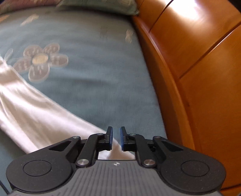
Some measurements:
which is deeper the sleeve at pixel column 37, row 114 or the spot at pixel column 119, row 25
spot at pixel column 119, row 25

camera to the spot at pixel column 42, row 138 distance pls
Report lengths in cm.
15.5

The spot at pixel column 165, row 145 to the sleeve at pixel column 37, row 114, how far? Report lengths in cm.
20.2

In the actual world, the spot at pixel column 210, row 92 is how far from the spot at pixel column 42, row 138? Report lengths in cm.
30.7

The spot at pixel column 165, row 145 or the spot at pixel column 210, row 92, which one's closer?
spot at pixel column 165, row 145

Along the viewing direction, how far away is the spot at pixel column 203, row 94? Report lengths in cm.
16.8

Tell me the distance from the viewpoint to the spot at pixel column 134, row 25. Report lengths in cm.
44.2

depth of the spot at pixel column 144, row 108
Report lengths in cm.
25.4

